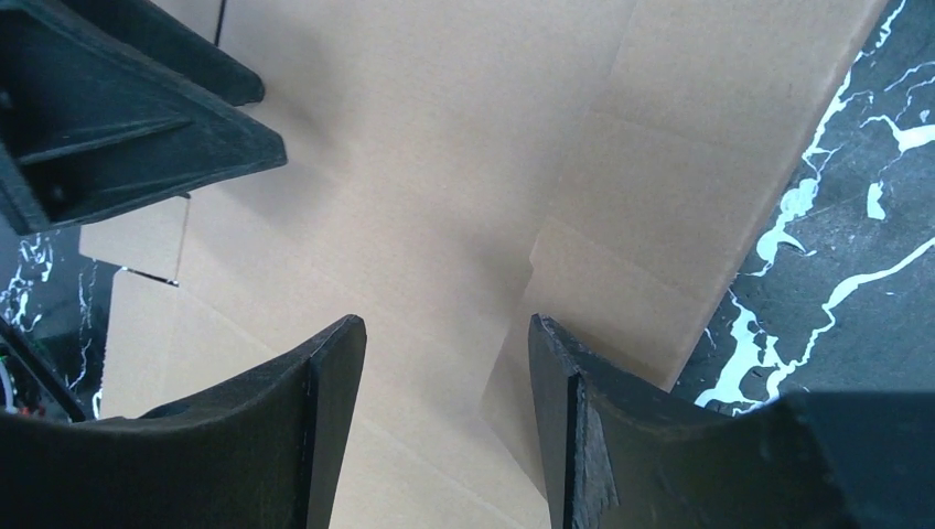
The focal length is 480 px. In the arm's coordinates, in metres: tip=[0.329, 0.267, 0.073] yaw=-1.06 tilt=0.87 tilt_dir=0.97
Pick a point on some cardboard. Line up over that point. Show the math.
Cardboard: at (459, 127)
Where the gripper would land: (511, 297)
Error right in the image ≈ -0.022 m
Error up in the image ≈ 0.071 m
Image right, in the arm's axes = (cos(yaw), sin(yaw)) = (cos(-1.06), sin(-1.06)) = (0.489, -0.872)
Image up, in the arm's axes = (-sin(yaw), cos(yaw)) = (0.872, 0.489)
Move = error right · image right + error up · image up = -0.022 · (0.489, -0.872) + 0.071 · (0.872, 0.489) = (0.051, 0.054) m
Target = tip + move = (0.329, 0.267) + (0.051, 0.054) = (0.380, 0.321) m
Length of the move = √(0.051² + 0.054²) = 0.074 m
Lined up to begin with (within 0.02 m)? 0.074 ≥ 0.02, so no
